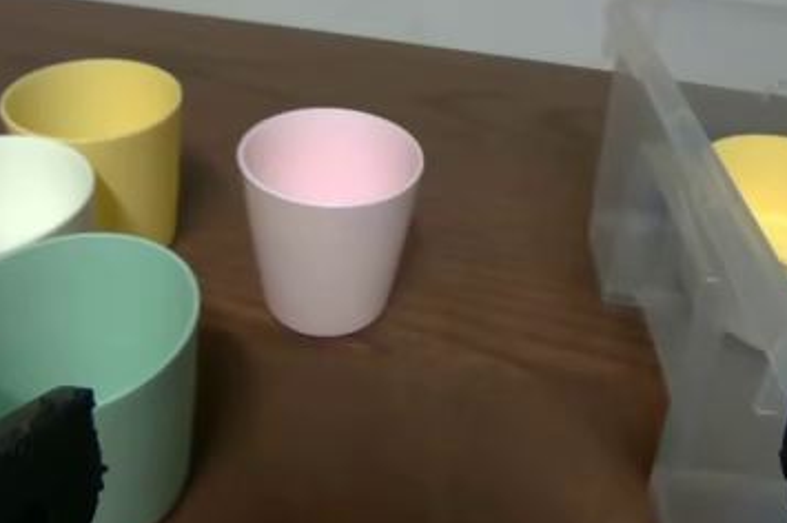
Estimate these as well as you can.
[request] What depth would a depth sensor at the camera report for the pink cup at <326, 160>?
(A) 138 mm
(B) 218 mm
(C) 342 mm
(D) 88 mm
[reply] C
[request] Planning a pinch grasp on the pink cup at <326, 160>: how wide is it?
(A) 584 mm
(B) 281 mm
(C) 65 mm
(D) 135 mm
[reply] C
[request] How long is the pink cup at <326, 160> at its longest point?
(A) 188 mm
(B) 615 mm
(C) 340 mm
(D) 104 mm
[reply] D
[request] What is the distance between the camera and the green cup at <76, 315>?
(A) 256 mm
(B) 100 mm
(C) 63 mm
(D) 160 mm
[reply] A
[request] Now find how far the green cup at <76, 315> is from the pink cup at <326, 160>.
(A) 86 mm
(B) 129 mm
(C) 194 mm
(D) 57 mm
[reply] B
